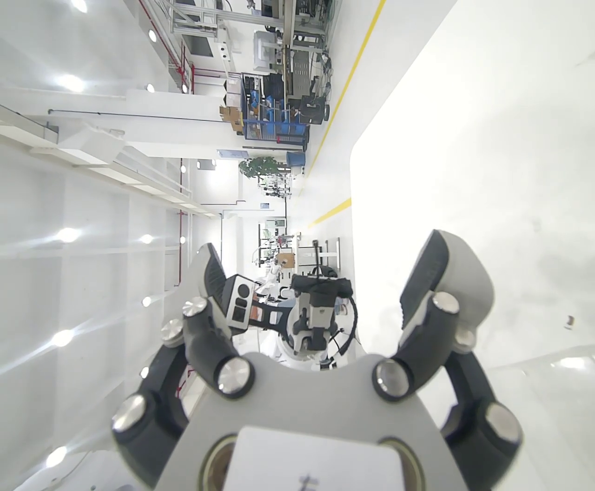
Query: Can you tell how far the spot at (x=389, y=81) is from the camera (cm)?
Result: 171.5 cm
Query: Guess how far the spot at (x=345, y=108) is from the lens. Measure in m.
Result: 2.759 m
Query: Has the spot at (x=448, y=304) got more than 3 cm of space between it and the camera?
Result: yes
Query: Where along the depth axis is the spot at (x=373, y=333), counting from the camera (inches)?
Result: 19.6 in
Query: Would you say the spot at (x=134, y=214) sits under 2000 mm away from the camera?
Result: no
